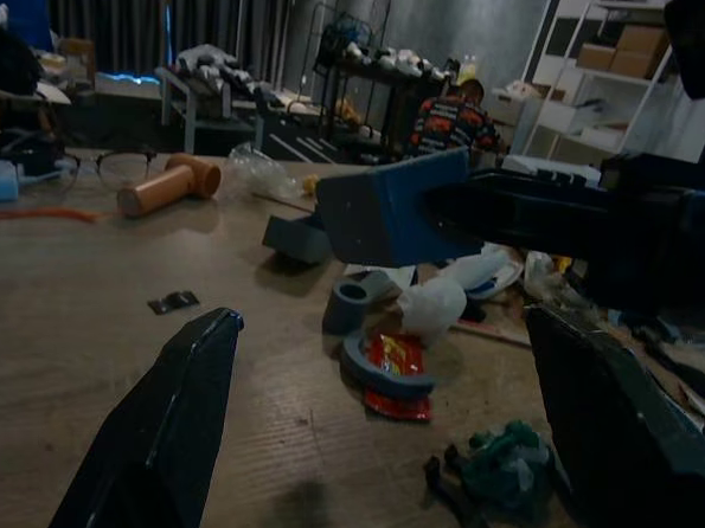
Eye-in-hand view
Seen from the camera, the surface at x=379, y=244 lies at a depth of 0.230 m.
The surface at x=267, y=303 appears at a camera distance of 0.365 m.
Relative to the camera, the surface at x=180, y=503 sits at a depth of 0.070 m.
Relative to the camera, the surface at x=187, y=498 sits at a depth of 0.072 m.
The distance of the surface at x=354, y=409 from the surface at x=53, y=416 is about 0.154 m.
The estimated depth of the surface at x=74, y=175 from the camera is 0.503 m.
